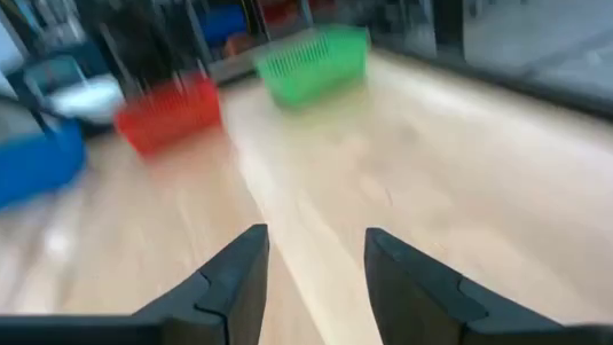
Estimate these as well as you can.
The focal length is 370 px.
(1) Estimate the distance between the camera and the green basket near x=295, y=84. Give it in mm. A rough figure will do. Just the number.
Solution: 513
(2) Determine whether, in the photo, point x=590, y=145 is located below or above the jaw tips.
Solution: above
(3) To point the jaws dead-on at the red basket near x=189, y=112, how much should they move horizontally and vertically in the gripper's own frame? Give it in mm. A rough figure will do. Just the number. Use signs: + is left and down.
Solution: +144, +45
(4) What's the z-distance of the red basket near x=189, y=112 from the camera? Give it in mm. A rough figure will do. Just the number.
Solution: 519
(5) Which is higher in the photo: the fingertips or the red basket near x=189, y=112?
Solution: the red basket near x=189, y=112
